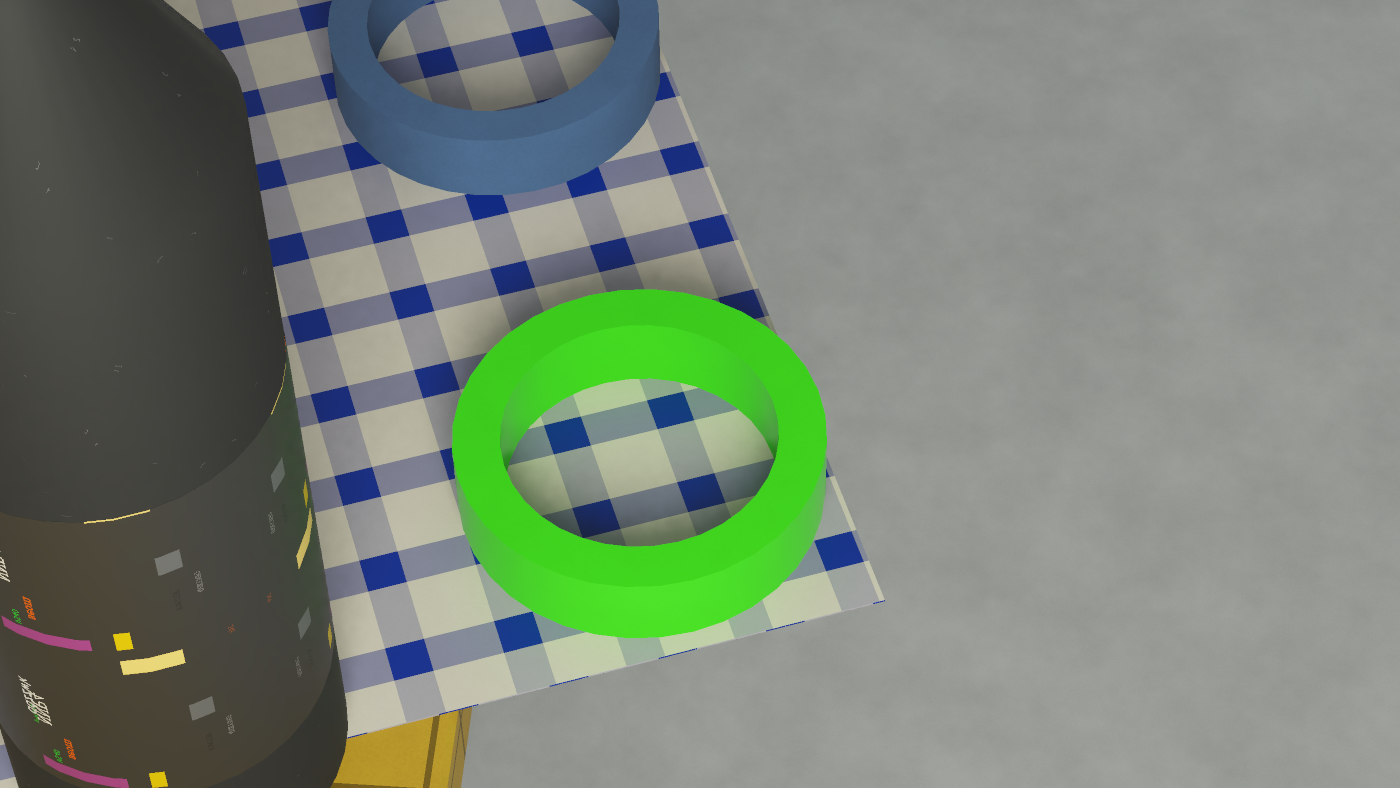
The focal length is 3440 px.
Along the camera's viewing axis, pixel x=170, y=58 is 0.703 m out.
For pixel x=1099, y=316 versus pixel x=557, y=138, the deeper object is pixel x=1099, y=316.
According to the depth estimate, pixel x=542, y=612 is 0.925 m from the camera.
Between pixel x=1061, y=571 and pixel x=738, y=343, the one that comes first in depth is pixel x=738, y=343.
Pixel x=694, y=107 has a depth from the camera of 2.288 m.
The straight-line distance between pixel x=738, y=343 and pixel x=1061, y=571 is 1.124 m.
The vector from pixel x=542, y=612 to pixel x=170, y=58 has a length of 0.265 m.
